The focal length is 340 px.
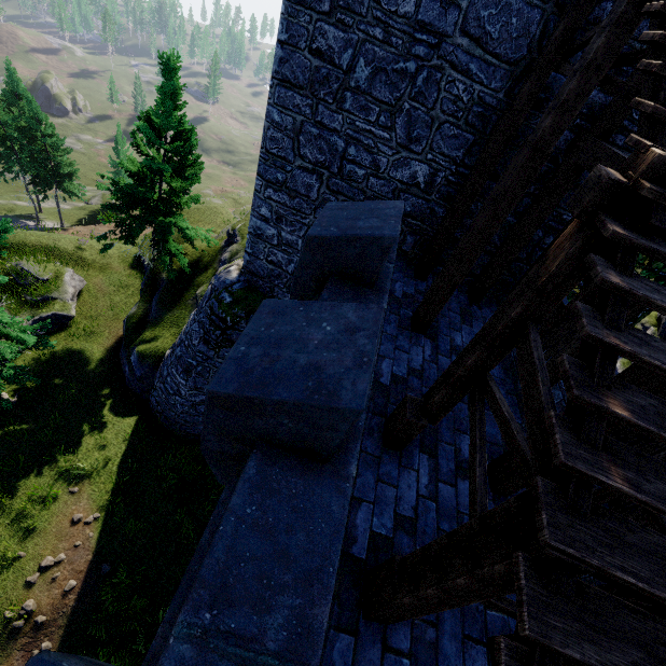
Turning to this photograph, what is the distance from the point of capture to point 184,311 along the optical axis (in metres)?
16.5

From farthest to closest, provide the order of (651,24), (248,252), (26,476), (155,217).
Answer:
1. (155,217)
2. (26,476)
3. (248,252)
4. (651,24)

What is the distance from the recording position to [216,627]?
2232mm

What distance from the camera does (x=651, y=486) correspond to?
181 cm

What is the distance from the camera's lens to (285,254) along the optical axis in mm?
9730

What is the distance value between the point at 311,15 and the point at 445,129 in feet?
10.6

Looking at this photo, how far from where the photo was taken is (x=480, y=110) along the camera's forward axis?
6463 millimetres

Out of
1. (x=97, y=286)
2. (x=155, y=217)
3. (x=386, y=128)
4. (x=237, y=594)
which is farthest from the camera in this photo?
(x=97, y=286)

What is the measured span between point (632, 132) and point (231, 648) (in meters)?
8.88

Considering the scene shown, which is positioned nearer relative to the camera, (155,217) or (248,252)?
(248,252)

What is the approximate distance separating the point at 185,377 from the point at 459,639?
11246 mm

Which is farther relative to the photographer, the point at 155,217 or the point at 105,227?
the point at 105,227

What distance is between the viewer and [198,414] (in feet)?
44.2

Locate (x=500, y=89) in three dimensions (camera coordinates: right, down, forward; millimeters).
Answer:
(3004, -4354, 6203)

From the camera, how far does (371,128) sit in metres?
7.19

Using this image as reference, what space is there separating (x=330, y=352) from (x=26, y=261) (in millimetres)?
21496

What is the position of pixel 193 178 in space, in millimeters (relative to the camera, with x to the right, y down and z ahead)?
(-6437, -7134, 15919)

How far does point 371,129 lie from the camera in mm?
7200

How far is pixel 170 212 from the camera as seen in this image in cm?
1540

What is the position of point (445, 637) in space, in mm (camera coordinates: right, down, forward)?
(1134, 3065, 3464)

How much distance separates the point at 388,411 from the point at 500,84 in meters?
6.07

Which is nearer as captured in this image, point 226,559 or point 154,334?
point 226,559

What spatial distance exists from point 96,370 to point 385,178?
15.5 meters
